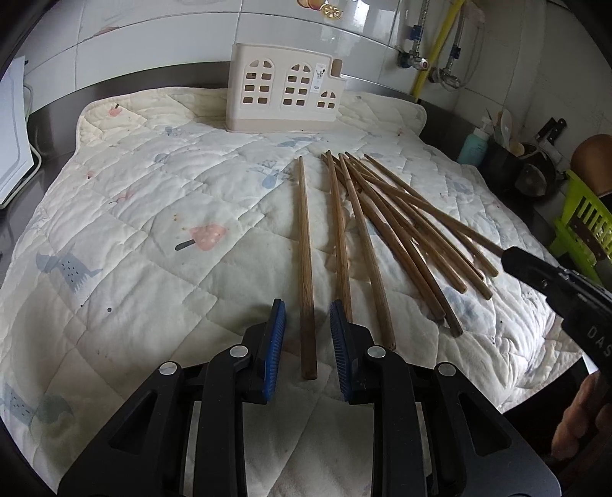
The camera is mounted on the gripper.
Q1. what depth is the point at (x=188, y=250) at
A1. Estimated at 14.2 cm.

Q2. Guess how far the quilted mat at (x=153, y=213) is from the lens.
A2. Somewhere near 15.9 cm.

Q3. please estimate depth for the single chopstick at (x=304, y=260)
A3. Roughly 15.2 cm from the viewpoint.

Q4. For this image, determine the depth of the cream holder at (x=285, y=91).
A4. Maybe 29.8 cm.

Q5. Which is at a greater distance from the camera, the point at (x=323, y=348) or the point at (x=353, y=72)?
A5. The point at (x=353, y=72) is farther.

